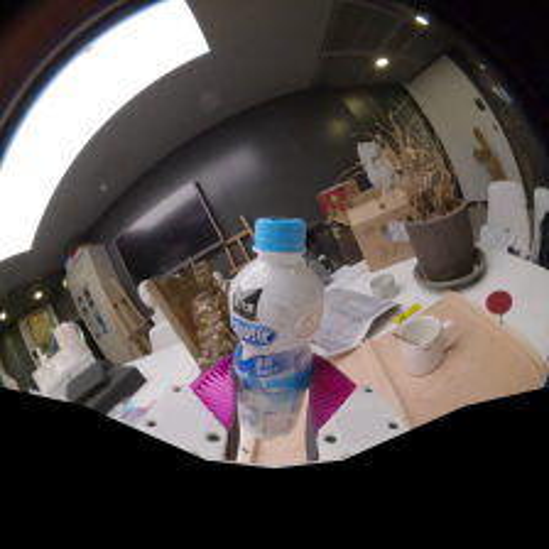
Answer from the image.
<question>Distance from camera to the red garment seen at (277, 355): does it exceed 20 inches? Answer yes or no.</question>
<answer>not visible</answer>
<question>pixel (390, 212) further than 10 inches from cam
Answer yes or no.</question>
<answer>yes</answer>
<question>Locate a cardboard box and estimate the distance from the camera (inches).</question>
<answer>(378, 226), 30.0 inches</answer>
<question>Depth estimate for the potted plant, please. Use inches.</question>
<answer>15.4</answer>
